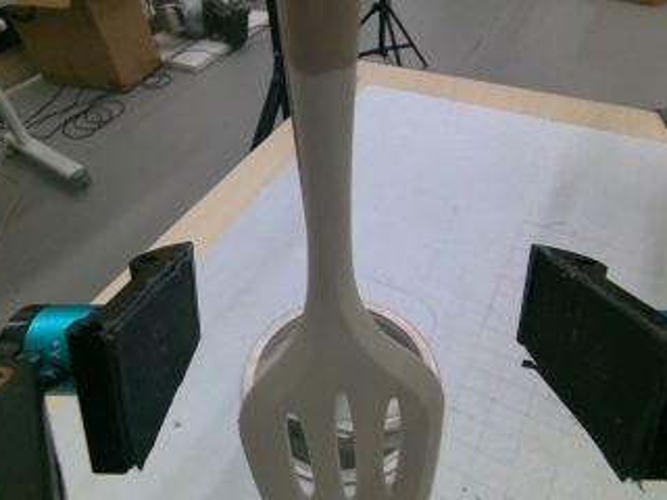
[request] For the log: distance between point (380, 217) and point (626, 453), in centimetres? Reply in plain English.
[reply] distance from point (380, 217) to point (626, 453) is roughly 40.2cm
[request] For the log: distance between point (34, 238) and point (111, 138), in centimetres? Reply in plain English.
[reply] distance from point (34, 238) to point (111, 138) is roughly 54.5cm
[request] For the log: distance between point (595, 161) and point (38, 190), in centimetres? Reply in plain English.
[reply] distance from point (595, 161) to point (38, 190) is roughly 170.8cm
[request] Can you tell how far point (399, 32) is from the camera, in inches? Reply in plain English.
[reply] Point (399, 32) has a depth from the camera of 85.1in.
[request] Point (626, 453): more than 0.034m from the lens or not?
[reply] yes
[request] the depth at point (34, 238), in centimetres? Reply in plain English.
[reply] In this image, the depth of point (34, 238) is roughly 140.0cm.
